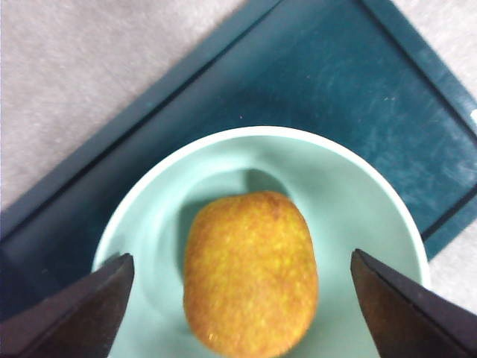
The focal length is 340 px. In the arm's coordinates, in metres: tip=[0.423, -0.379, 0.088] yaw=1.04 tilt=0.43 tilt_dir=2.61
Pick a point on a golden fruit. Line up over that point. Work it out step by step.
Golden fruit: at (250, 272)
Where the gripper would land: (246, 257)
Error right in the picture ≈ 0.002 m
Error up in the picture ≈ -0.006 m
Picture right, in the arm's axes = (cos(yaw), sin(yaw)) = (cos(1.04), sin(1.04)) = (0.506, 0.862)
Picture up, in the arm's axes = (-sin(yaw), cos(yaw)) = (-0.862, 0.506)
Move = error right * picture right + error up * picture up = 0.002 * (0.506, 0.862) + (-0.006) * (-0.862, 0.506) = (0.006, -0.001) m
Goal = tip + move = (0.423, -0.379) + (0.006, -0.001) = (0.429, -0.380) m
Distance to move = sqrt(0.006^2 + (-0.001)^2) = 0.006 m
Lined up before the move (within 0.02 m)? 0.006 < 0.02, so yes
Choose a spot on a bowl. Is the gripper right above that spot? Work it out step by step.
Bowl: at (351, 194)
Where the gripper would land: (246, 257)
Error right in the picture ≈ 0.046 m
Error up in the picture ≈ 0.025 m
Picture right, in the arm's axes = (cos(yaw), sin(yaw)) = (cos(1.04), sin(1.04)) = (0.506, 0.862)
Picture up, in the arm's axes = (-sin(yaw), cos(yaw)) = (-0.862, 0.506)
Move = error right * picture right + error up * picture up = 0.046 * (0.506, 0.862) + 0.025 * (-0.862, 0.506) = (0.002, 0.052) m
Goal = tip + move = (0.423, -0.379) + (0.002, 0.052) = (0.425, -0.327) m
Distance to move = sqrt(0.002^2 + 0.052^2) = 0.052 m
Lined up (within 0.02 m)? 0.052 >= 0.02, so no
